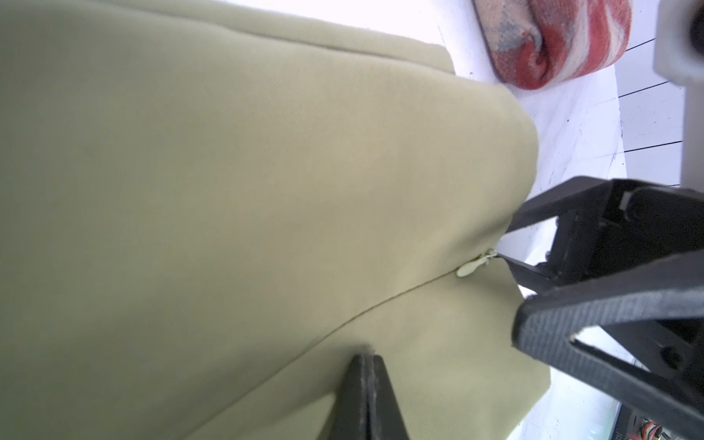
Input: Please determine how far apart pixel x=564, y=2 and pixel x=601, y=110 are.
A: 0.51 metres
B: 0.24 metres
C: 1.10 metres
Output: B
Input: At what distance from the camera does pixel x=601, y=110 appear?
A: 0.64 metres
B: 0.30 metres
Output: B
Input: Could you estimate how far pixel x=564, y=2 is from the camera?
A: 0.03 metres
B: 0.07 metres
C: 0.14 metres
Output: C
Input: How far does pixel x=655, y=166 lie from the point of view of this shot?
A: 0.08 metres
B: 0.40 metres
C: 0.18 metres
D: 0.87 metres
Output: B
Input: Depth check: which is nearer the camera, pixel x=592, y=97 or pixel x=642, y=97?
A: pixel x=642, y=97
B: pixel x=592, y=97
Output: B
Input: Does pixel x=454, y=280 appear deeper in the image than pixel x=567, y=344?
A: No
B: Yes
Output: B
